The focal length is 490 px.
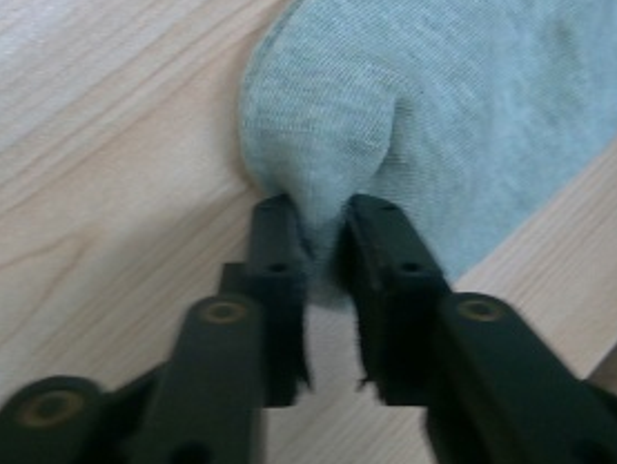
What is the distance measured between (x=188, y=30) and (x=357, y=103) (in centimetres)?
3.9

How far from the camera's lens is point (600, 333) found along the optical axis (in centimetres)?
15.1

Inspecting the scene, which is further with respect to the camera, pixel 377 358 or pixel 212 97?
pixel 212 97

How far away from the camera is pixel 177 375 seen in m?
0.061

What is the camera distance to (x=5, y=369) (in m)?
0.093

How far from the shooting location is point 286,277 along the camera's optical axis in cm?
7.6

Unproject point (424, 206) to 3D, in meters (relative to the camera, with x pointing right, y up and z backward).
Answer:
(0.024, 0.005, -0.102)

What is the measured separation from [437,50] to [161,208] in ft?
0.213

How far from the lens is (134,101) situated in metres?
0.097

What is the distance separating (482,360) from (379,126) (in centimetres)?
4.9

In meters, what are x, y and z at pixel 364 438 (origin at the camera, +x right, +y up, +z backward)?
(0.014, -0.053, -0.124)

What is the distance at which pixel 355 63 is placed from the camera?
3.67 inches

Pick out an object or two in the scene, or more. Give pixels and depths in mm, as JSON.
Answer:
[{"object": "sock", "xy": [464, 101], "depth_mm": 103}]

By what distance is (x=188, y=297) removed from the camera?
0.343ft

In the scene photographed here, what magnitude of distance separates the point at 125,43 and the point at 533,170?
0.308 feet

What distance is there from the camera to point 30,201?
0.301ft
